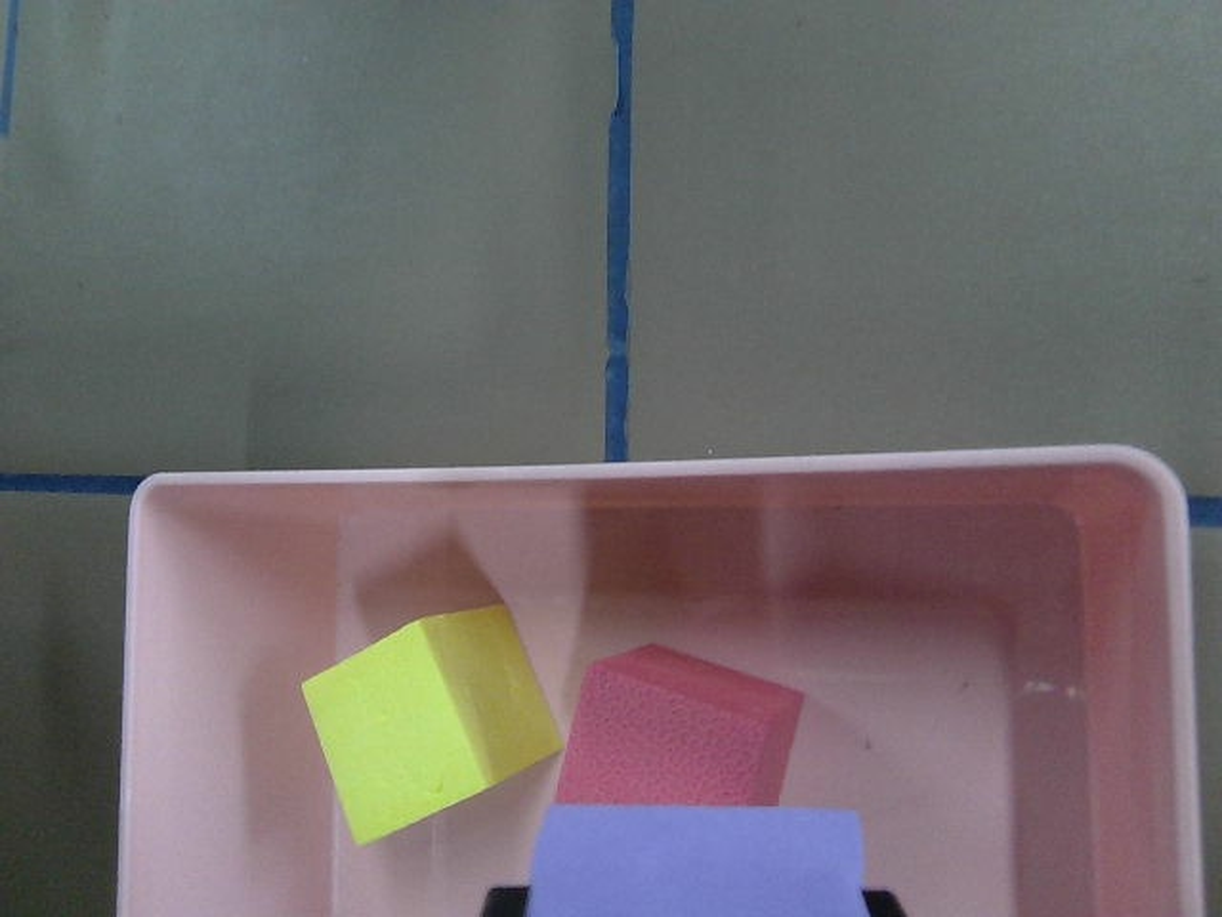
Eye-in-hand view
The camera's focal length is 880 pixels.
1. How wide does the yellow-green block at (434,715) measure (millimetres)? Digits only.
79
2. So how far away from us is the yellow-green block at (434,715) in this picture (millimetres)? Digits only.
293
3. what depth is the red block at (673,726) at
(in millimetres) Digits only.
259
